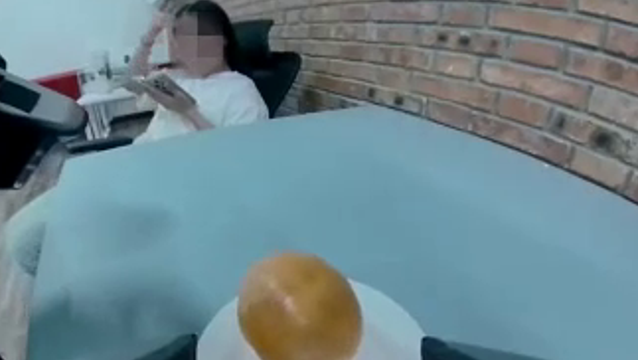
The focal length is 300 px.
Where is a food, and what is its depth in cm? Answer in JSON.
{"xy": [299, 313], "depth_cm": 14.0}
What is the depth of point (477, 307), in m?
0.22
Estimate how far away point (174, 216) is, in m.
0.33
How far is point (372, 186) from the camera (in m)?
0.41
